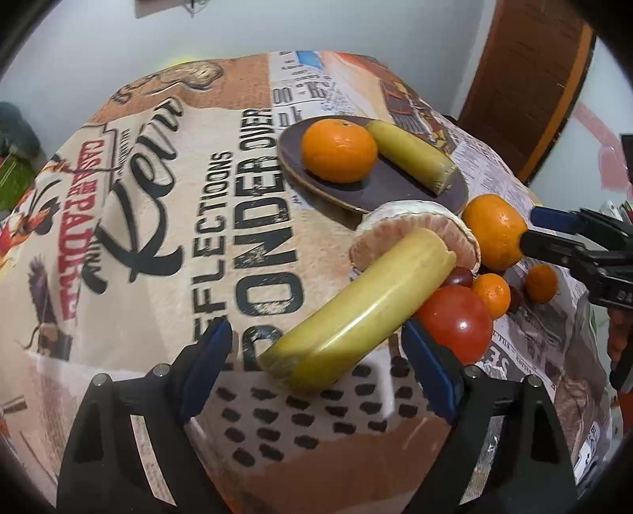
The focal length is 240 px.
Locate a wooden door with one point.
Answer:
[525,78]

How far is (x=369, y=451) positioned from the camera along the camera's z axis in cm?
8.9

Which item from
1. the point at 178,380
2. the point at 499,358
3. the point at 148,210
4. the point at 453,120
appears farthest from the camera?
the point at 453,120

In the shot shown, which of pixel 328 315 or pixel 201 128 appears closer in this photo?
pixel 328 315

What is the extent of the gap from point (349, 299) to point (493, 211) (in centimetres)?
13.7

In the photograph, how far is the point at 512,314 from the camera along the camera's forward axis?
15.0 cm

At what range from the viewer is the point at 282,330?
0.128 metres

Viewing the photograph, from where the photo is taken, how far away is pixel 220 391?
10.4 cm

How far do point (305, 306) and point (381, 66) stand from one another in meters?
0.558

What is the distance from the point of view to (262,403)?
103mm

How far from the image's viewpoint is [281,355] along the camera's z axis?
0.098 metres

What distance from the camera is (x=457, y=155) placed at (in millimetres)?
271

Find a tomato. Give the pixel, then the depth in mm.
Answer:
(454, 320), 101 mm

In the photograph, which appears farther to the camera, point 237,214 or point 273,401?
point 237,214

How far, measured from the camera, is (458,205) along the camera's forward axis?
0.610 feet

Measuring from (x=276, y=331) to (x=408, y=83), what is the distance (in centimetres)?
185.8

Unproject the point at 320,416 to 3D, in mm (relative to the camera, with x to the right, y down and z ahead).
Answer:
(2, 81, 102)

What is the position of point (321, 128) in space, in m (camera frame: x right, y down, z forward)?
(0.003, -0.100, 0.174)

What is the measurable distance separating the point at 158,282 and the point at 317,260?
108 mm
